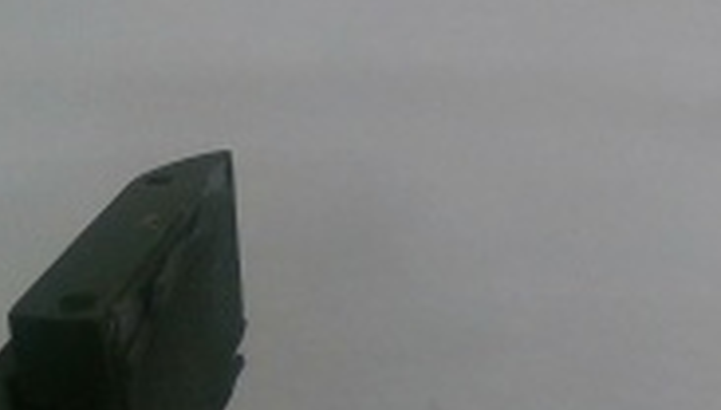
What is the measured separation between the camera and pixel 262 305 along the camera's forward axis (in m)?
0.15

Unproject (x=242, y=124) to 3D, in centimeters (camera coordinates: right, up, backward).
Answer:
(-2.3, 1.6, -17.2)

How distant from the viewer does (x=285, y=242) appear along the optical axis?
158mm

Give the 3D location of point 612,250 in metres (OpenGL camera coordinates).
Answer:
(0.050, -0.009, -0.164)

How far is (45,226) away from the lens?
15.5cm

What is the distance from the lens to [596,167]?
0.576 ft

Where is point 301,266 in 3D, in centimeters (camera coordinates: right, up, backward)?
(-1.0, -1.1, -15.6)

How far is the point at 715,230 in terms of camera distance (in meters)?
0.17

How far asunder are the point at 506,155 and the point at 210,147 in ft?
0.20

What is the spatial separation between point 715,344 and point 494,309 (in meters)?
0.04

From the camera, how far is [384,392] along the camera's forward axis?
144mm

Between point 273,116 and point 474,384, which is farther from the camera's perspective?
point 273,116

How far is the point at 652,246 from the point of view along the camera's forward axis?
6.52 inches

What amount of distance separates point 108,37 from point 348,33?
50 mm

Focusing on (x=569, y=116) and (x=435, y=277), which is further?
(x=569, y=116)

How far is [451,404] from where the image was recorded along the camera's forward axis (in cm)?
14.4

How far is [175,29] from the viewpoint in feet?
0.61

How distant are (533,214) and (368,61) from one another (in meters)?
0.05

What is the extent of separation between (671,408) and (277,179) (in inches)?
3.29

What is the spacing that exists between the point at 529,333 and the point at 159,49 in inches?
3.75

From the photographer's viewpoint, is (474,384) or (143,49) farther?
(143,49)
